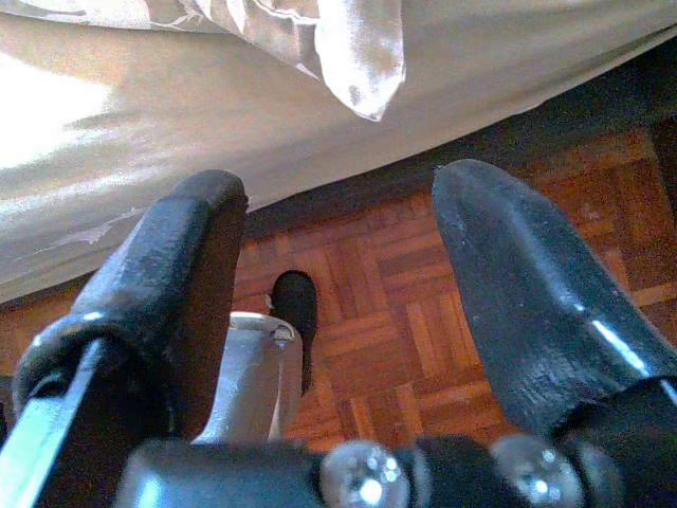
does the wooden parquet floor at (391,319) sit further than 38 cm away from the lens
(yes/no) Yes
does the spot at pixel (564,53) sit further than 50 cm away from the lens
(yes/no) No
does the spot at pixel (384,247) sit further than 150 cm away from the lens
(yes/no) No
